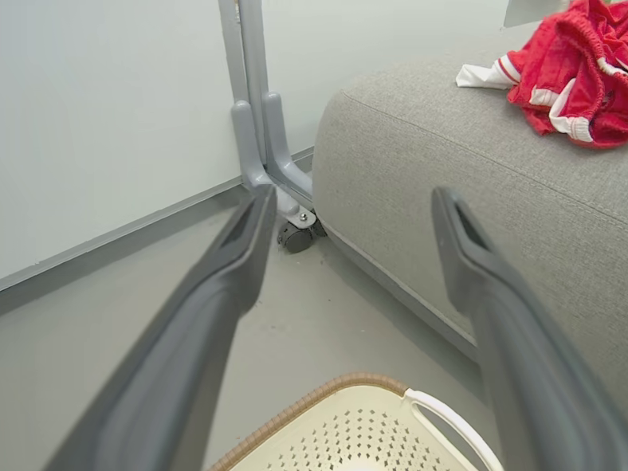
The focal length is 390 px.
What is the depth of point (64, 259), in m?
0.62
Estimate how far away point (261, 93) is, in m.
0.76
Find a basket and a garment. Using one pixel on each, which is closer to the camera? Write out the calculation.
Basket: pixel (354, 430), depth ≈ 41.2 cm
Garment: pixel (594, 76), depth ≈ 36.3 cm
Comparison: 36.3 < 41.2
Closer: garment
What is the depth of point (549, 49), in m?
0.39
